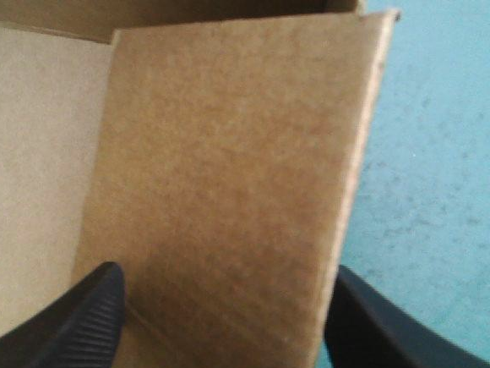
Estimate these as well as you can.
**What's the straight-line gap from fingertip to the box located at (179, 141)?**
roughly 4.6 centimeters

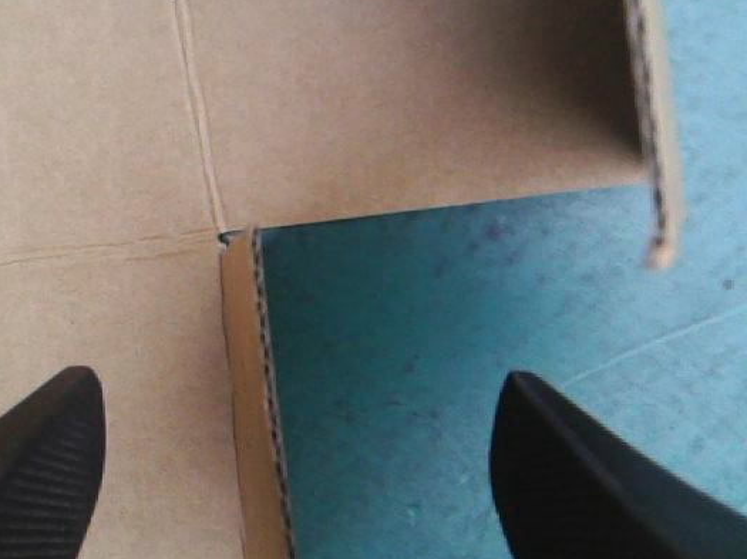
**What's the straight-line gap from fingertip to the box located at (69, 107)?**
roughly 10.9 centimeters

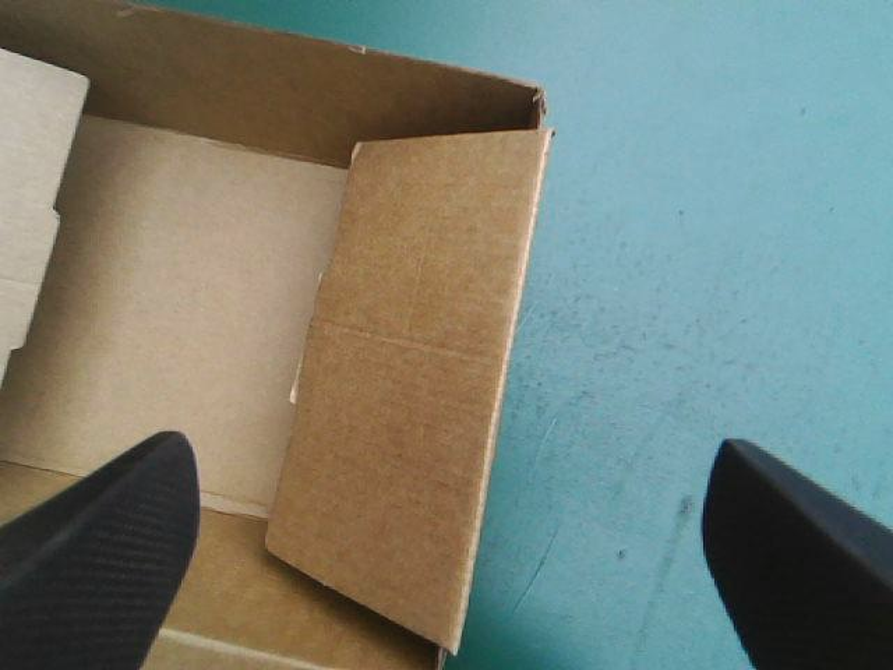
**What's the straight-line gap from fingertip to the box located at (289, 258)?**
roughly 24.2 centimeters

